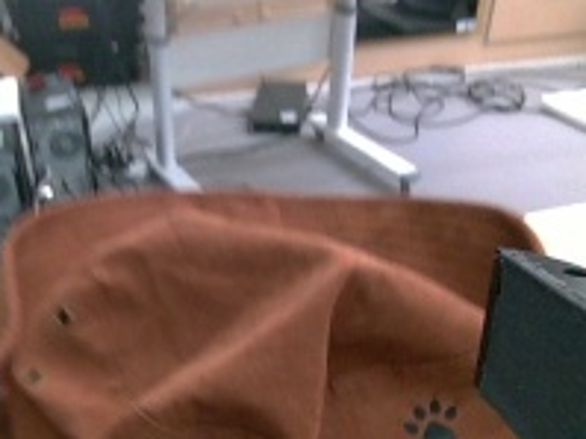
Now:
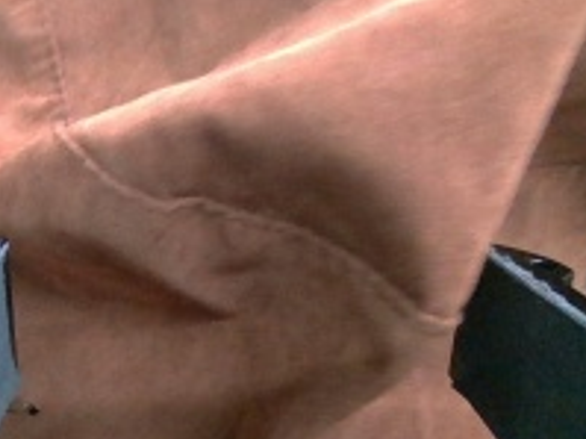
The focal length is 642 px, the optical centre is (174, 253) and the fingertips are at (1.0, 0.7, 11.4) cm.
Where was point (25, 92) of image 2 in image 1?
[108, 379]
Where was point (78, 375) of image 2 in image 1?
out of view
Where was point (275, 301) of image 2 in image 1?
out of view
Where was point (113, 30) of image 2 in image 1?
[144, 340]
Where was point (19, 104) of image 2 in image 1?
[107, 386]
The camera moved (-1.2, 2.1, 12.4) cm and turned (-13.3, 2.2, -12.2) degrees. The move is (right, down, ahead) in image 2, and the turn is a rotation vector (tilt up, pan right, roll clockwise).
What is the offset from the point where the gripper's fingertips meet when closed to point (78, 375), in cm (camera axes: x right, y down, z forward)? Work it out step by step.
Match in image 1: out of view, so can't triangulate
Depth by eye ≈ 10.7 cm
Right of the camera = (x - centre x) * depth / focal length = (78 - 174) * 10.7 / 642 = -1.6 cm
Down from the camera = (y - centre y) * depth / focal length = (375 - 253) * 10.7 / 642 = 2.0 cm
From the fingertips = (right, down, depth) - fingertips = (-1.6, 2.0, 10.7) - (1.0, 0.7, 11.4) = (-2.6, 1.3, -0.7) cm
Would closing now pinch that exact spot? maybe
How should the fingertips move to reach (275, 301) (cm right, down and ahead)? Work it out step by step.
Match in image 1: out of view, so can't triangulate
Depth by eye ≈ 10.6 cm
Right of the camera = (x - centre x) * depth / focal length = (275 - 174) * 10.6 / 642 = 1.7 cm
Down from the camera = (y - centre y) * depth / focal length = (301 - 253) * 10.6 / 642 = 0.8 cm
From the fingertips = (right, down, depth) - fingertips = (1.7, 0.8, 10.6) - (1.0, 0.7, 11.4) = (0.7, 0.1, -0.8) cm
Would closing now pinch that exact spot? yes
